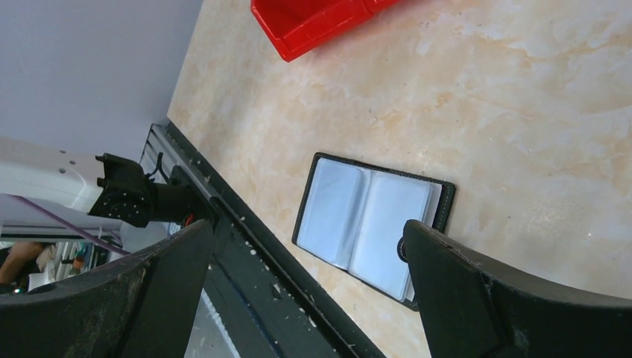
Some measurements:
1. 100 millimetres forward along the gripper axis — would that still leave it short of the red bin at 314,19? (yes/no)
yes
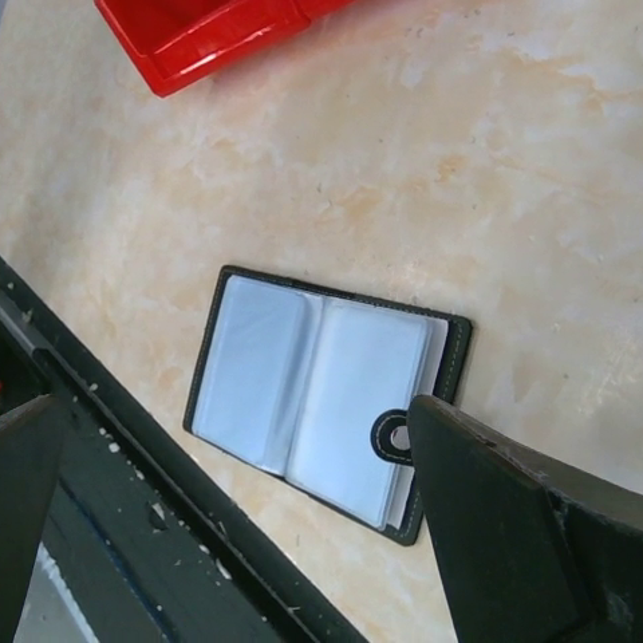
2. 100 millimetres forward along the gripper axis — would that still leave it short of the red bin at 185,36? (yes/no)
yes
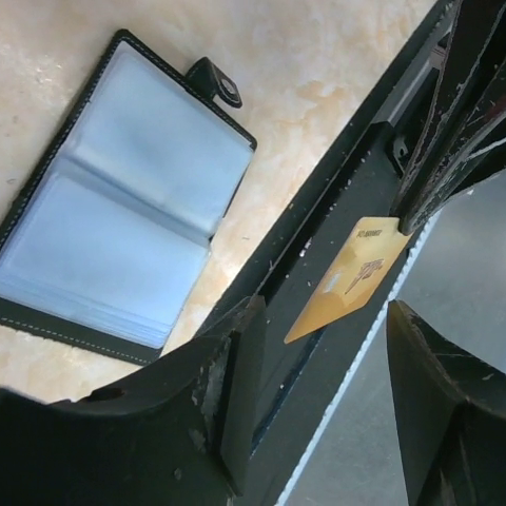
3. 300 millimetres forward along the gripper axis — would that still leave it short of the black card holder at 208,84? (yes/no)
no
